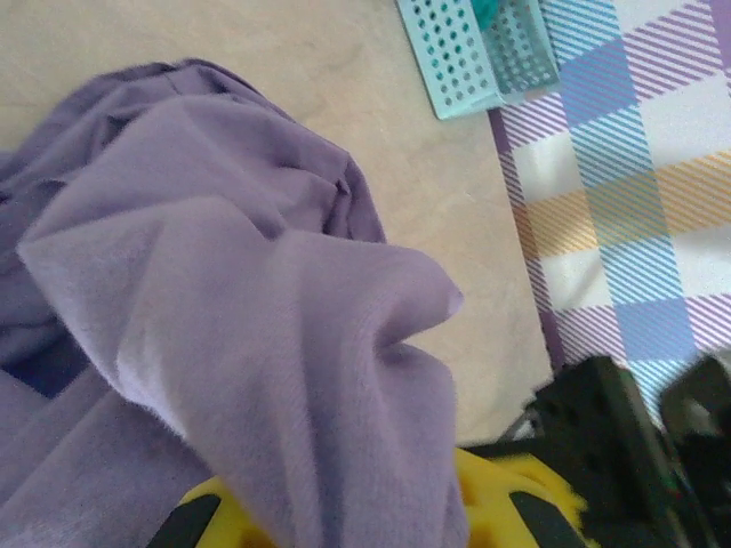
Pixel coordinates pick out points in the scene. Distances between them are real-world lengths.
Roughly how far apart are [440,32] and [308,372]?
503mm

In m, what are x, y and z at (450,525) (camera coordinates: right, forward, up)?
(0.012, 0.059, -0.033)

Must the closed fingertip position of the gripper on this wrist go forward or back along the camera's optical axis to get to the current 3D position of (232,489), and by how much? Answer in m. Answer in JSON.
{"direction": "back", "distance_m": 0.028}

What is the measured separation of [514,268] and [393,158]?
0.848 ft

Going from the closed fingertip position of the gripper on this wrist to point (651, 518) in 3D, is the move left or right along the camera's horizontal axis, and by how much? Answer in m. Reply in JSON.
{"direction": "right", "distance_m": 0.084}

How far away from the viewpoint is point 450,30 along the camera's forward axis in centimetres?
47.4

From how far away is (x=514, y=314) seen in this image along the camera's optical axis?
596 mm

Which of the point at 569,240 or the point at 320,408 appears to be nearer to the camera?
the point at 320,408

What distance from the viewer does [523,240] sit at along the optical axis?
715 mm

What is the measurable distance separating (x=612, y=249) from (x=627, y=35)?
0.906 ft

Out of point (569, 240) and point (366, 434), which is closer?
point (366, 434)

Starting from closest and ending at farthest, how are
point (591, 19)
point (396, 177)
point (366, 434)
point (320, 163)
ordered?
point (366, 434)
point (320, 163)
point (396, 177)
point (591, 19)

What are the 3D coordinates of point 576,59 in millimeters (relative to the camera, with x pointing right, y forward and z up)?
(295, 604, 293)

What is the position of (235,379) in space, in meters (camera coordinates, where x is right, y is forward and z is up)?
(-0.021, 0.076, -0.018)

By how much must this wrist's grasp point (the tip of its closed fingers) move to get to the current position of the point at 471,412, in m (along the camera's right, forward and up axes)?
(0.123, 0.400, -0.116)

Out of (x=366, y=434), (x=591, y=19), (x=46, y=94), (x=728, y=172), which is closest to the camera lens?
(x=366, y=434)

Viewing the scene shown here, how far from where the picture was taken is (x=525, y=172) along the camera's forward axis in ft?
2.254

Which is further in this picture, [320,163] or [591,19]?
[591,19]

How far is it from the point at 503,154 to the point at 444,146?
0.689 ft

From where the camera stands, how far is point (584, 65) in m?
0.599

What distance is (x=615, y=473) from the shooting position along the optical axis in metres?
0.139

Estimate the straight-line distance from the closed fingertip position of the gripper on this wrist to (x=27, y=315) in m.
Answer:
0.197

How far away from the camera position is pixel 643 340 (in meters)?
0.634

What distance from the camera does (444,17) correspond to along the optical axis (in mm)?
473

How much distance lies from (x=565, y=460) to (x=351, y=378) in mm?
101

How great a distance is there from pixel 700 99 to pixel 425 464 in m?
0.652

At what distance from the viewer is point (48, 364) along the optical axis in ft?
0.720
